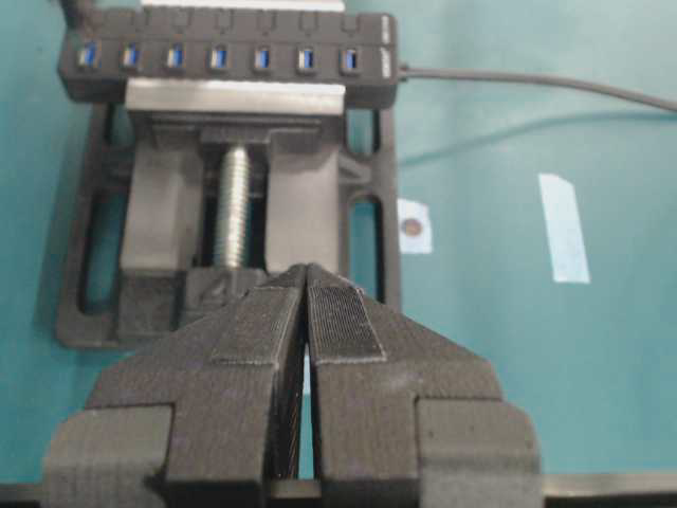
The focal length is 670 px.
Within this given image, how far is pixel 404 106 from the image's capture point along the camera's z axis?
0.372 meters

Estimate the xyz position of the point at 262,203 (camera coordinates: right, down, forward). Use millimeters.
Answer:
(-31, -22, 328)

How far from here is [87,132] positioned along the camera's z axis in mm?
356

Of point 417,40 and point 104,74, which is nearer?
point 104,74

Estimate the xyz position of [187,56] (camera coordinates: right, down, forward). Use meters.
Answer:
(-0.063, -0.088, 0.306)

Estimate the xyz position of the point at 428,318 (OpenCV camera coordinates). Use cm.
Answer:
(4.9, 3.2, 31.9)

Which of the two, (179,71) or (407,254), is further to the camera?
(407,254)

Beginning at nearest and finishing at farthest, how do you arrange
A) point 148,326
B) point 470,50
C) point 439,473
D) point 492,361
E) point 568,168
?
point 439,473 < point 148,326 < point 492,361 < point 568,168 < point 470,50

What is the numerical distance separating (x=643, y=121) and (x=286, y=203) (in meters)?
0.213

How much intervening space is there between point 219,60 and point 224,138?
1.43 inches

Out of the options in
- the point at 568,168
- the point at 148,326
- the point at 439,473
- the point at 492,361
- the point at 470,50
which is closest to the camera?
the point at 439,473

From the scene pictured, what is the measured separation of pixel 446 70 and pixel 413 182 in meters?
0.059

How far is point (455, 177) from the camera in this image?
1.159ft

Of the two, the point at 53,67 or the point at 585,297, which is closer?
the point at 585,297

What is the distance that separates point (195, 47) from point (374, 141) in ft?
0.346

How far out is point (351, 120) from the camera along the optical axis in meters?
0.368

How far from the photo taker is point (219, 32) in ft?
1.024

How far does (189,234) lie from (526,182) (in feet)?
0.580

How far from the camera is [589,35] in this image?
400 millimetres

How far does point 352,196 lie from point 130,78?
0.117 meters

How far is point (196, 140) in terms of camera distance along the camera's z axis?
310 millimetres

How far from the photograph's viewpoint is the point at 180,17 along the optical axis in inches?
12.38

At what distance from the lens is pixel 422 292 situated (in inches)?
12.79
